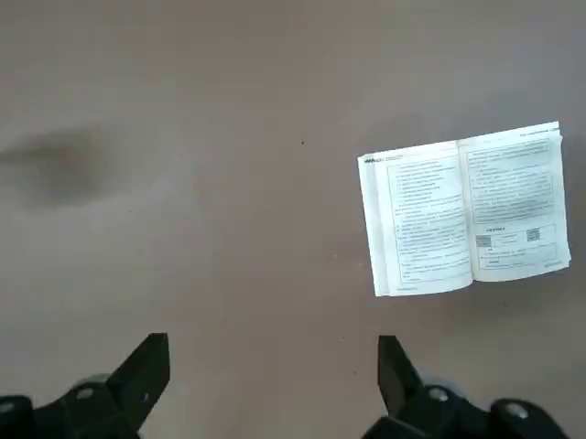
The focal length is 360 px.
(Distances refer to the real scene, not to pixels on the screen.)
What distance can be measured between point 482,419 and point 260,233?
507mm

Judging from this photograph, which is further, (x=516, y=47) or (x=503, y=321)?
(x=503, y=321)

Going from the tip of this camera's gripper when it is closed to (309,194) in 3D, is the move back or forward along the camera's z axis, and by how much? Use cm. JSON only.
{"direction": "forward", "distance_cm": 42.7}

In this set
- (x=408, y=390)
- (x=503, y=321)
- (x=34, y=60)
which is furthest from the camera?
(x=503, y=321)

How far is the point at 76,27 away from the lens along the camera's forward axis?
53.8cm

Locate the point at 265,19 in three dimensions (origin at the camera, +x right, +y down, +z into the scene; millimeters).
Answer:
(-44, -319, 548)

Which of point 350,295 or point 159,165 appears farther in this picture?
point 350,295

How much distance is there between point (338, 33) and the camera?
554 millimetres

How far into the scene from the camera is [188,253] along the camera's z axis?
587 mm

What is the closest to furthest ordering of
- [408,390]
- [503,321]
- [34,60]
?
[408,390], [34,60], [503,321]

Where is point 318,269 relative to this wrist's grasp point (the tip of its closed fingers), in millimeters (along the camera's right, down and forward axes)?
(48, 25, 443)

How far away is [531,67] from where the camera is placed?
22.53 inches

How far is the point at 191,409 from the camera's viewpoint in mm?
622

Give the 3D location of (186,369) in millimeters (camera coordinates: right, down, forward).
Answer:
(-187, 252, 612)

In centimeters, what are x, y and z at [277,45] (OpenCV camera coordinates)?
(-2.6, -28.1, 55.3)

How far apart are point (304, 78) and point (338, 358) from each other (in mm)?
474

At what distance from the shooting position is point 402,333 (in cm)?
62.0

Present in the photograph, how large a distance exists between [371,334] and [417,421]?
1.847 ft

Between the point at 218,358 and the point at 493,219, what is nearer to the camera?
the point at 493,219

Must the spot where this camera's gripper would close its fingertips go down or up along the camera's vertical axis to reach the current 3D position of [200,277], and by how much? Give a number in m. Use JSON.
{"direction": "down", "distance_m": 0.038}

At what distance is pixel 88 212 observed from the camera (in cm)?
57.2

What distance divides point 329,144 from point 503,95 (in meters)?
0.297

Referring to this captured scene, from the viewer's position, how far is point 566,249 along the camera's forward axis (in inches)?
24.03

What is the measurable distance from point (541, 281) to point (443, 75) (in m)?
0.395

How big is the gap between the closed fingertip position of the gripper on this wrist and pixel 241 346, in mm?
489

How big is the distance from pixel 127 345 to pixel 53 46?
492 mm

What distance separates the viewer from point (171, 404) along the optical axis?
61.9 centimetres
